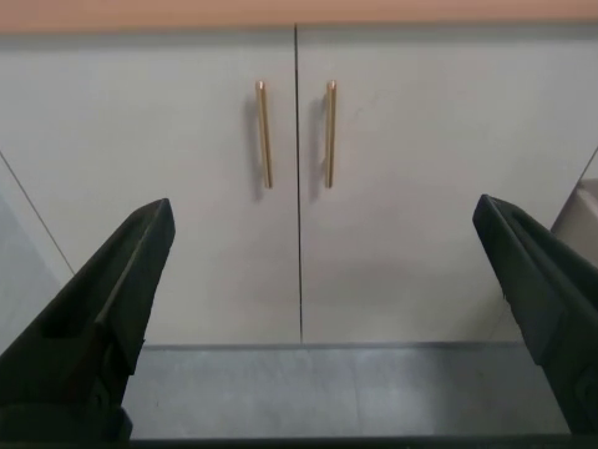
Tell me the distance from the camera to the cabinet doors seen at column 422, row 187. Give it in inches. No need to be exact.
23
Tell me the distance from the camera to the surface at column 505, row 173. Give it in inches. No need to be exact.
22
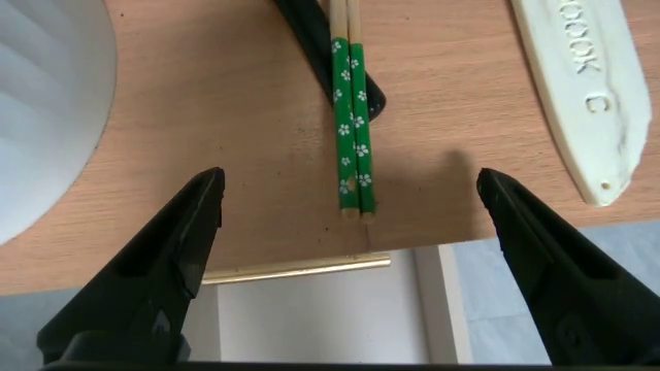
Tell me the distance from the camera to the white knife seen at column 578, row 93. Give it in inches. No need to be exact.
6
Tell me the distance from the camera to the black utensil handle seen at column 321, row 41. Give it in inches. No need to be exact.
6
